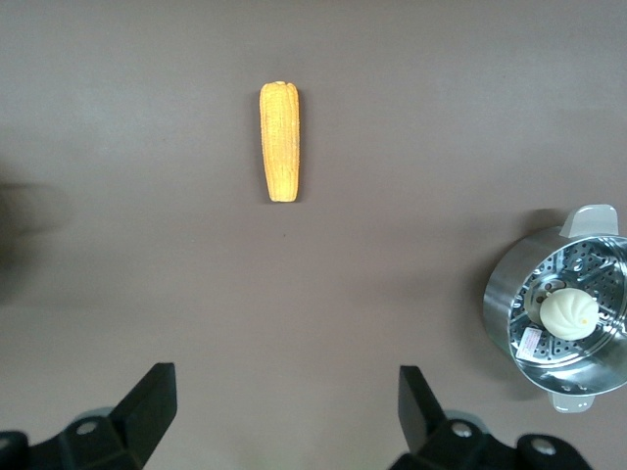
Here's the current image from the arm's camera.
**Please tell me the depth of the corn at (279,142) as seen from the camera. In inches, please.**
19.1

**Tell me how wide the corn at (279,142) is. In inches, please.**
1.9

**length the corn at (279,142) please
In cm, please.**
15.3

